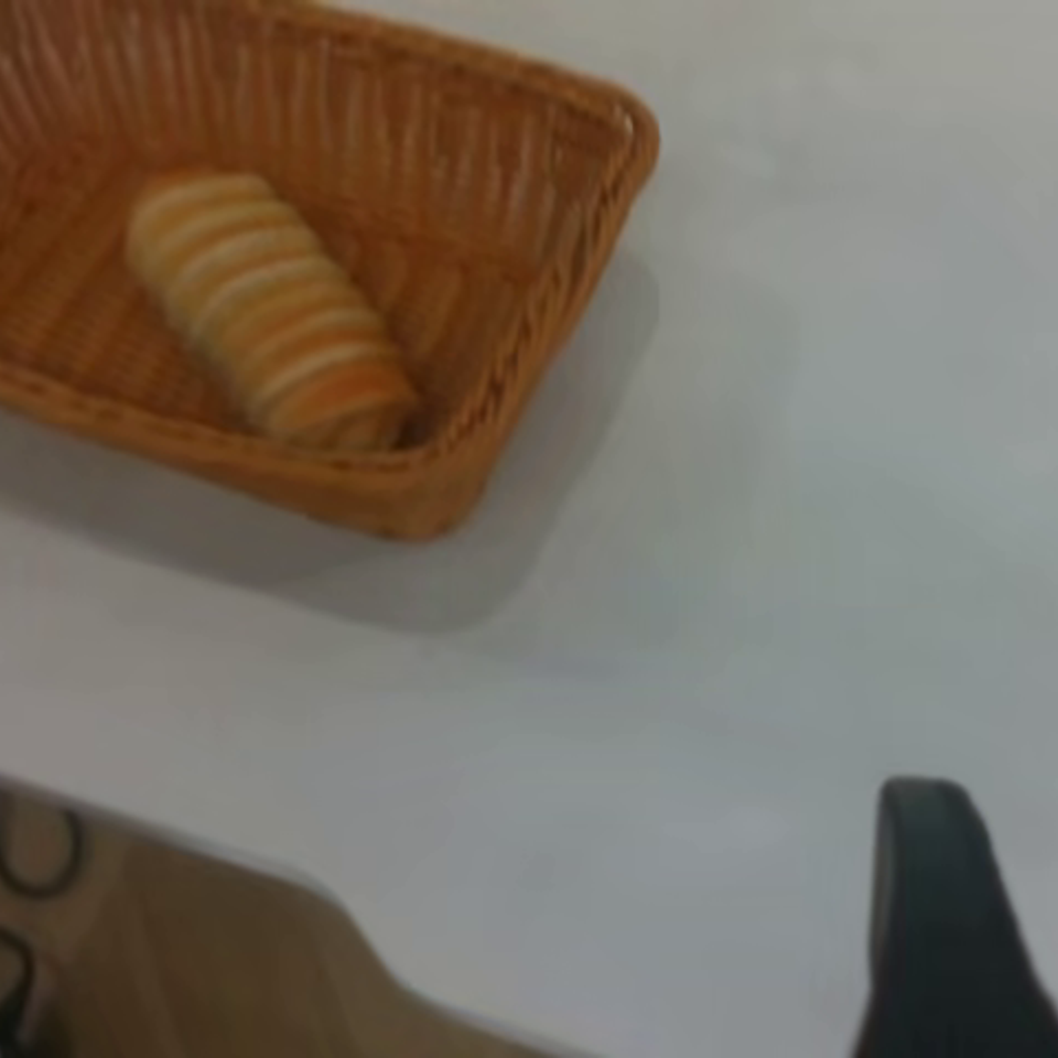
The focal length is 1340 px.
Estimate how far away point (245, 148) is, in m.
0.563
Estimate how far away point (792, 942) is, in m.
0.428
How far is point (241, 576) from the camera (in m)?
0.488
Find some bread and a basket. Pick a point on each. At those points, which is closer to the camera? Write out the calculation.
Bread: at (245, 281), depth ≈ 48.7 cm
Basket: at (470, 177), depth ≈ 53.8 cm
Depths: 48.7 < 53.8
Closer to the camera: bread
